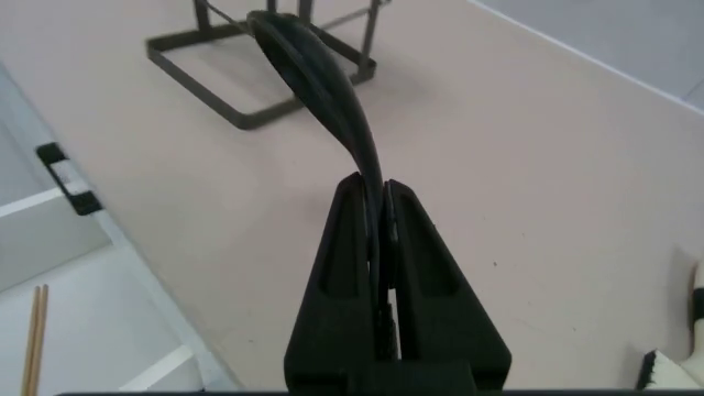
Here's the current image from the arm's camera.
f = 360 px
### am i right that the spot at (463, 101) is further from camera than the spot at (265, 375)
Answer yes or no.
yes

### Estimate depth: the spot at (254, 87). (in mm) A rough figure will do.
The spot at (254, 87) has a depth from the camera of 231 mm.

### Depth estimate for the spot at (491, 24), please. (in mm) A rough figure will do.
The estimated depth of the spot at (491, 24) from the camera is 424 mm.

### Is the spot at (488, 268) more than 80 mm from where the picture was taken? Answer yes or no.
yes

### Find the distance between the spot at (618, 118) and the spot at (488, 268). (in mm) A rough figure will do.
The actual distance between the spot at (618, 118) and the spot at (488, 268) is close to 264 mm.

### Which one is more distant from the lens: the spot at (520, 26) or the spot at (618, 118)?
Between the spot at (520, 26) and the spot at (618, 118), the more distant from the lens is the spot at (520, 26).

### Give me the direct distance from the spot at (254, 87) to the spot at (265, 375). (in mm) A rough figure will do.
A string stretched from the spot at (254, 87) to the spot at (265, 375) would measure 173 mm.

